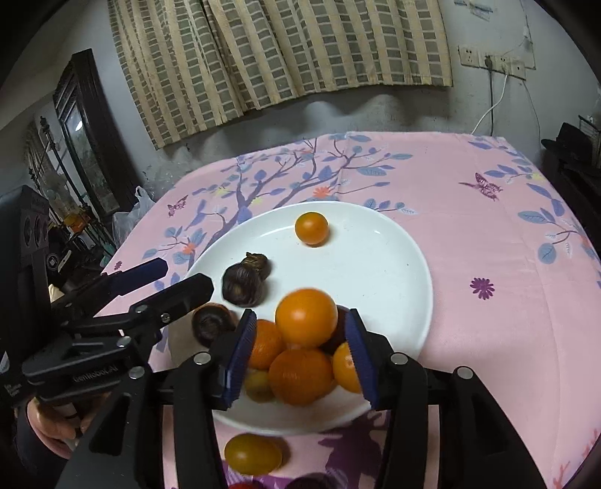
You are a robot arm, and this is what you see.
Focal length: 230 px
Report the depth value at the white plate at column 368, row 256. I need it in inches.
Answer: Around 9.3 in.
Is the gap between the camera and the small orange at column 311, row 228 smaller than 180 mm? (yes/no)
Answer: No.
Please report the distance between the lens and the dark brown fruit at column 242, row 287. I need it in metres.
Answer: Around 0.223 m.
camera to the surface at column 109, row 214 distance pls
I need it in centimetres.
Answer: Around 130.2 cm.
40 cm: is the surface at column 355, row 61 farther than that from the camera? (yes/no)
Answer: Yes.
